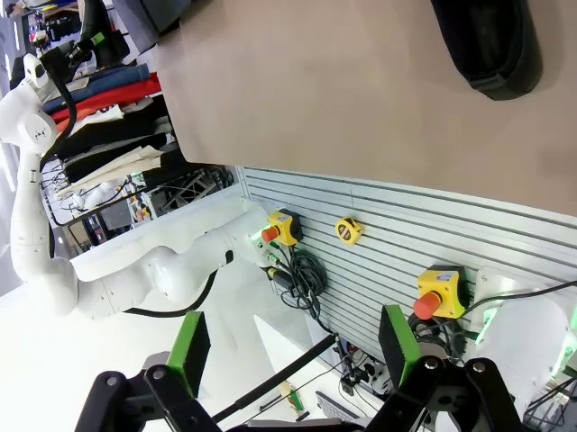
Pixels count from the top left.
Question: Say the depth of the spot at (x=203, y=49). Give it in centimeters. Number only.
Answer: 63.5

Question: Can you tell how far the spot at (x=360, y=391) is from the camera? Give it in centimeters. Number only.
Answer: 87.0

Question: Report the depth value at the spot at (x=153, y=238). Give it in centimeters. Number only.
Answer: 188.8

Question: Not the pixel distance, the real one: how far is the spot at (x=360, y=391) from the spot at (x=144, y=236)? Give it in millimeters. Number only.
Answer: 1521

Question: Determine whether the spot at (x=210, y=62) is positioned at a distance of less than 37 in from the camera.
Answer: Yep.

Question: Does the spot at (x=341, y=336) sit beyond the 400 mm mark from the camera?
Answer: Yep.

